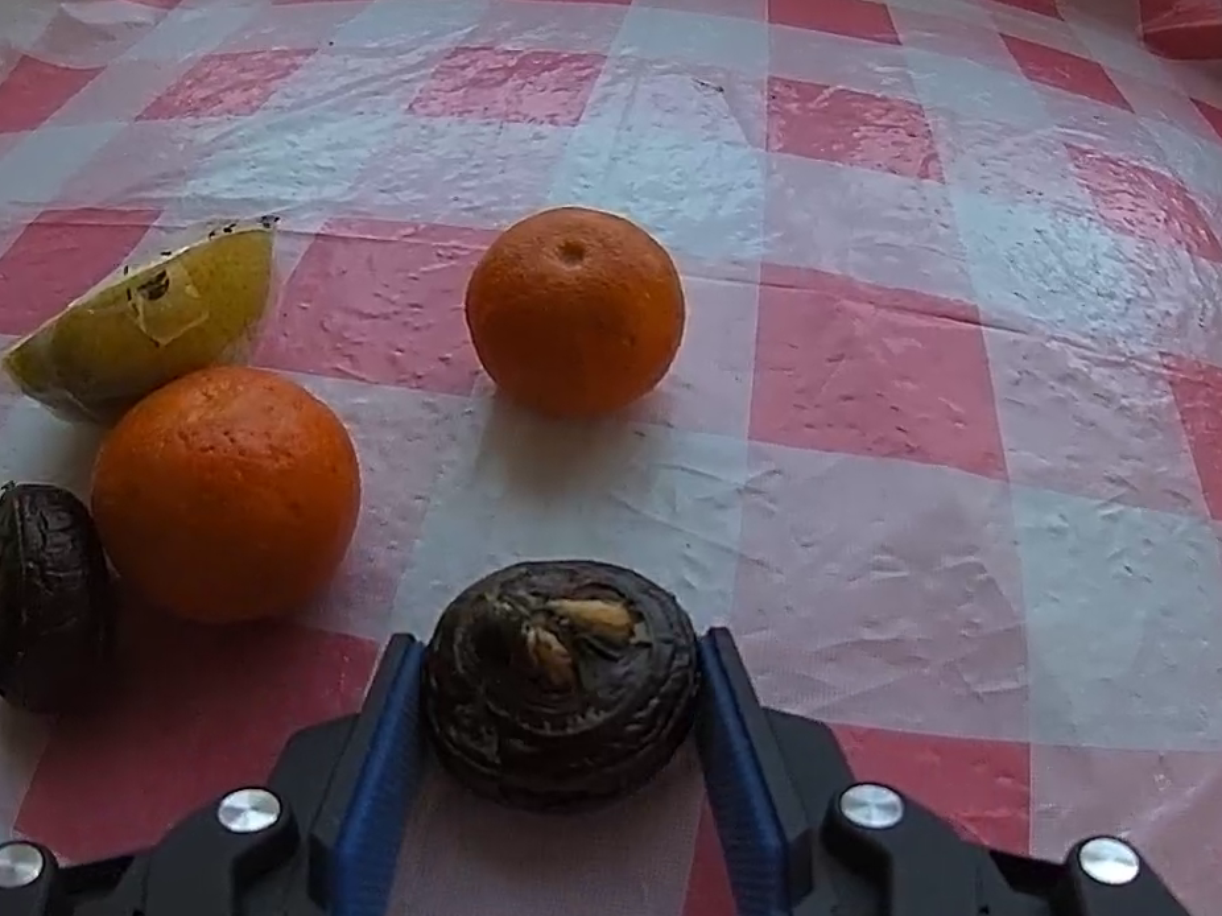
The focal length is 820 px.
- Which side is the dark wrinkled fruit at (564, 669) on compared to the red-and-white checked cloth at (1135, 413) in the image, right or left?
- Left.
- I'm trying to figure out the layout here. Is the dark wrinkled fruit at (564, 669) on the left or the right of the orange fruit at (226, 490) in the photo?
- Right.
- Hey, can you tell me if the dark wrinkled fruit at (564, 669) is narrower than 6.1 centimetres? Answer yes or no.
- Yes.
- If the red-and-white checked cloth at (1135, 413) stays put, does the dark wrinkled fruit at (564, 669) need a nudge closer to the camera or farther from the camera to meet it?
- Farther.
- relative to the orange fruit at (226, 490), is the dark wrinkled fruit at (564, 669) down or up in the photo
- Down.
